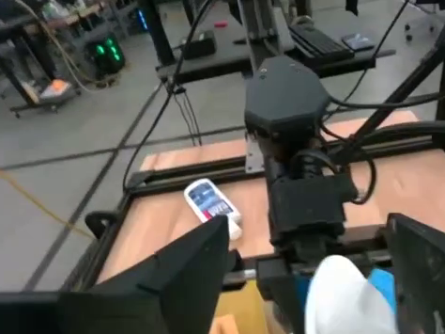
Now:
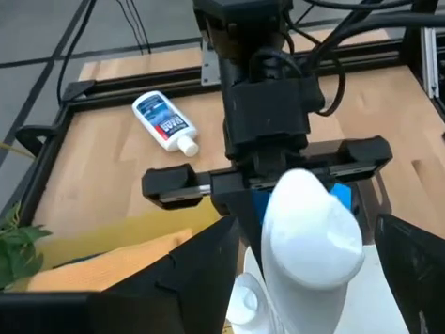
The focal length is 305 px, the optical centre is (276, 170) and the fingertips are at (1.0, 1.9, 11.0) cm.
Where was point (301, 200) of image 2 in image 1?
[340, 284]
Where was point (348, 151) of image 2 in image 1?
[384, 238]
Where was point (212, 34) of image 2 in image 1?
[259, 139]
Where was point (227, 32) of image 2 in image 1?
[272, 139]
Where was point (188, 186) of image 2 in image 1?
[234, 270]
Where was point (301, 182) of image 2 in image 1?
[340, 267]
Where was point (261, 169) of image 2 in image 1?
[303, 255]
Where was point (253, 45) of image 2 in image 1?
[293, 148]
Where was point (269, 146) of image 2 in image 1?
[310, 233]
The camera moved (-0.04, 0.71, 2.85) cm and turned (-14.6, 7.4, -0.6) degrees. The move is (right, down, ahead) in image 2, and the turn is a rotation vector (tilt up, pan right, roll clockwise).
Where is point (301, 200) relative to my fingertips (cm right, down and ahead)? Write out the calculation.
Same point in image 1: (340, 284)
Lens distortion: too large to triangulate
Depth by eye ≈ 8.7 cm
Right of the camera = (x - centre x) * depth / focal length = (301 - 276) * 8.7 / 305 = 0.7 cm
Down from the camera = (y - centre y) * depth / focal length = (200 - 170) * 8.7 / 305 = 0.9 cm
Offset = (right, down, depth) - fingertips = (0.7, 0.9, 8.7) - (1.0, 1.9, 11.0) = (-0.3, -1.0, -2.3) cm
Between the fingers? maybe
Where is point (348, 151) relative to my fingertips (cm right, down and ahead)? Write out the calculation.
Same point in image 1: (384, 238)
Lens distortion: small
Corrected for the turn = (384, 238) rotated by (14.6, -7.4, 0.6) degrees = (339, 159)
Disparity in x = 339 - 348 = -9 px, too small to triangulate
Depth by eye ≈ 23.2 cm
Right of the camera = (x - centre x) * depth / focal length = (348 - 276) * 23.2 / 305 = 5.5 cm
Down from the camera = (y - centre y) * depth / focal length = (151 - 170) * 23.2 / 305 = -1.4 cm
Offset = (right, down, depth) - fingertips = (5.5, -1.4, 23.2) - (1.0, 1.9, 11.0) = (4.5, -3.3, 12.2) cm
Between the fingers? no
